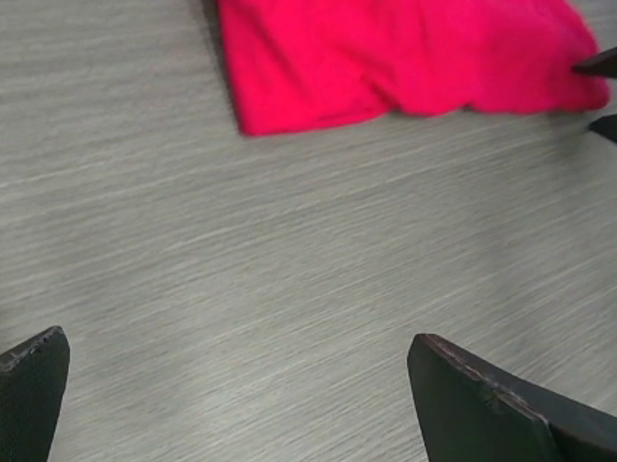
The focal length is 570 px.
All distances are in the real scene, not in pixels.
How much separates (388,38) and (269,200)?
0.465ft

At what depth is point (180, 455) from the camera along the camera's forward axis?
270 millimetres

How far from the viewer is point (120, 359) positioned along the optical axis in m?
0.267

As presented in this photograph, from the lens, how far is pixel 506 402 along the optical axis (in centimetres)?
10.0

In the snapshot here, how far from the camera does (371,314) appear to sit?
1.147 feet

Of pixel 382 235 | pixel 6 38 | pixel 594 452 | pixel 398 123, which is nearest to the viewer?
pixel 594 452

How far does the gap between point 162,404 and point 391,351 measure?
146 millimetres

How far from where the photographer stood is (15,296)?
0.820ft

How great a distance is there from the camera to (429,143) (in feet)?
1.347

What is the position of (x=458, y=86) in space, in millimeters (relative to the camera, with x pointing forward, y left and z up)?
(420, -104, 100)

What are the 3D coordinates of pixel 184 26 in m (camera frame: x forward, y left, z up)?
(0.333, 0.072, 0.117)

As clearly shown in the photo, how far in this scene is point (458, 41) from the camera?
0.423 metres

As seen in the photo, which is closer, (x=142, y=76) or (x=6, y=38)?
(x=6, y=38)

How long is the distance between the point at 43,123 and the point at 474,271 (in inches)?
11.31

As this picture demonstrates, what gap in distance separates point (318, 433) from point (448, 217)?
0.175 m

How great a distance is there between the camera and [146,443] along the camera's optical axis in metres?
0.263

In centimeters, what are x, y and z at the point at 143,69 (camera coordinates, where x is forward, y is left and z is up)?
(31.2, 9.0, 8.8)

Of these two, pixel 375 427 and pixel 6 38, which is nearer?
pixel 6 38

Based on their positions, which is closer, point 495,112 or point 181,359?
point 181,359

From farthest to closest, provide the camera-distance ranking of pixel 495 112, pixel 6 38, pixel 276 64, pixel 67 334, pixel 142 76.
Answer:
pixel 495 112 > pixel 276 64 > pixel 142 76 > pixel 6 38 > pixel 67 334

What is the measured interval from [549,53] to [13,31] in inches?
15.09

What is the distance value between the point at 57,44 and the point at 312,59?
144 millimetres

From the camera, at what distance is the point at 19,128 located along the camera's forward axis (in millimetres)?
270
